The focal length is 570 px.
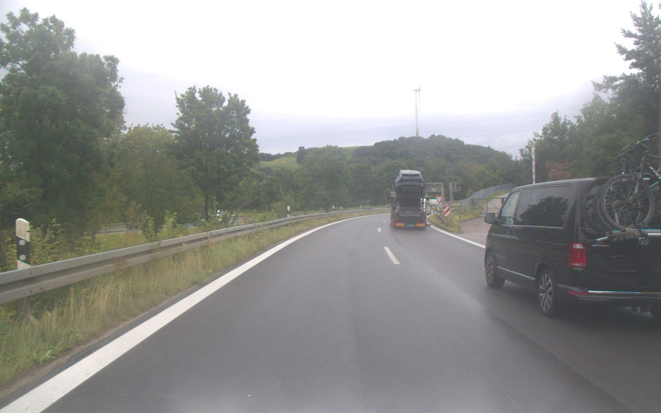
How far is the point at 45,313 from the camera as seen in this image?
6881 mm

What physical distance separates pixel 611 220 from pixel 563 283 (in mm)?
1298

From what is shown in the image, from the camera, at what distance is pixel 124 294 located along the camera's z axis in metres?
8.14

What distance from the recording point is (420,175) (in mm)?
35390

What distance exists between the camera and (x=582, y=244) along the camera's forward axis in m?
6.59

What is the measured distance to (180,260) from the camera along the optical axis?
11.7m

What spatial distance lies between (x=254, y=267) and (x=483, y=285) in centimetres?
549

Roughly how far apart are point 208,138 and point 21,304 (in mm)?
29878

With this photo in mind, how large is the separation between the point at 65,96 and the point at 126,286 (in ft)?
68.1

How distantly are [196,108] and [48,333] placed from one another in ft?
105

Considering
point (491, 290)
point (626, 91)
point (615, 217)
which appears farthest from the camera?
point (626, 91)

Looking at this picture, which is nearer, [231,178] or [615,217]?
[615,217]

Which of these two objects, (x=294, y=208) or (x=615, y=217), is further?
(x=294, y=208)

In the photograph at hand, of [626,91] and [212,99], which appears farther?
[212,99]

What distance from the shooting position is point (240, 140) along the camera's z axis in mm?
37951

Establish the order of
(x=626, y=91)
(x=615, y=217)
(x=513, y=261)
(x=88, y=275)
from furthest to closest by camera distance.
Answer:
(x=626, y=91) → (x=513, y=261) → (x=88, y=275) → (x=615, y=217)

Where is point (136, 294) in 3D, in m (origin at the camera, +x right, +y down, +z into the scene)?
(-2.87, 1.23, 8.42)

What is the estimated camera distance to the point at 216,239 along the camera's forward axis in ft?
45.4

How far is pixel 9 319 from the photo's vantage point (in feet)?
19.4

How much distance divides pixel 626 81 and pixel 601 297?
25.1 metres

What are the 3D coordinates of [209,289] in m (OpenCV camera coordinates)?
(-2.15, 1.39, 10.08)

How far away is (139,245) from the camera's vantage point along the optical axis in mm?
10579

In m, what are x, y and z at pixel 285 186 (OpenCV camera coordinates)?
(-2.62, -1.10, 32.93)
